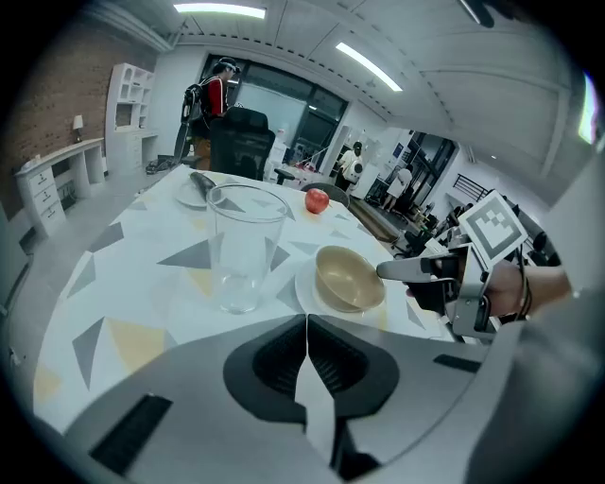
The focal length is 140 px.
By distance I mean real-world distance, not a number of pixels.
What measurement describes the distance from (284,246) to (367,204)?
12.878ft

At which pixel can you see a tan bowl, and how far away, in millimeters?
(347, 277), 243 millimeters

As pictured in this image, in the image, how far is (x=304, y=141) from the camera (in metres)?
3.13

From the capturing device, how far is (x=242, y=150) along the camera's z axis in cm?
92.6

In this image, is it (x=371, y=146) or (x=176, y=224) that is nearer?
(x=176, y=224)

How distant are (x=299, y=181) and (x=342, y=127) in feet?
5.75

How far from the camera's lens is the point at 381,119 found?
2807mm

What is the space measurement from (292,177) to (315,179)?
2.90 meters

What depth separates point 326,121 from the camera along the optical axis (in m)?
2.94

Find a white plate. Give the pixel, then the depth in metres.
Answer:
(305, 289), 0.203 metres

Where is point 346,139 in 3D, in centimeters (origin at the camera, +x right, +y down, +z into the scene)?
(94.8, -241.7, 279.0)

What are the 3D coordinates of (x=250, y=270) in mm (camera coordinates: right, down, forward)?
(-42, 21, 107)

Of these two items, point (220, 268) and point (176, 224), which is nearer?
point (220, 268)

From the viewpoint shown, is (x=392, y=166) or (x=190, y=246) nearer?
(x=190, y=246)

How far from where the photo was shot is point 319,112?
2.76 meters

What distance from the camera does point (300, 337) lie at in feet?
0.30

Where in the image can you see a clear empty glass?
[243,249]

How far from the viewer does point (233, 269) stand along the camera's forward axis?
3.91 inches

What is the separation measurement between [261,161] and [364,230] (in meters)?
0.99

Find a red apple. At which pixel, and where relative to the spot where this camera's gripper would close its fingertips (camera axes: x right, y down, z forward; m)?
(317, 200), offset (0.029, -0.187, 0.317)

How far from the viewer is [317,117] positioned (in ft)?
9.29
